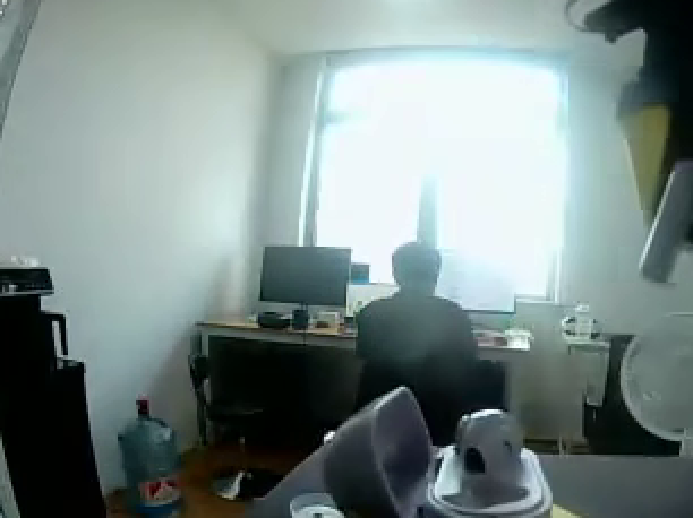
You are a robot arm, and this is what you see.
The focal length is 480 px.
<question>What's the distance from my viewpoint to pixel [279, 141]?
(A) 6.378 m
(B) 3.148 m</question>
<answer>(B) 3.148 m</answer>
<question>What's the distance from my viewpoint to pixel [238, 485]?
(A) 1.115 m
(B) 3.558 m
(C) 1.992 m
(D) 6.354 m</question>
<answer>(C) 1.992 m</answer>
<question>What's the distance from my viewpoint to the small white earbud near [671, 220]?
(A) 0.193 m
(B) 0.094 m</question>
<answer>(B) 0.094 m</answer>
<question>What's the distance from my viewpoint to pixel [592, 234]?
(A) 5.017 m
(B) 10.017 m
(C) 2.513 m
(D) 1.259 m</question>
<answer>(C) 2.513 m</answer>
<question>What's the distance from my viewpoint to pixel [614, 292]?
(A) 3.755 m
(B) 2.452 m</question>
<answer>(B) 2.452 m</answer>
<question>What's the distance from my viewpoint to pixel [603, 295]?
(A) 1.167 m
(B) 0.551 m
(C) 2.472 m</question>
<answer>(C) 2.472 m</answer>
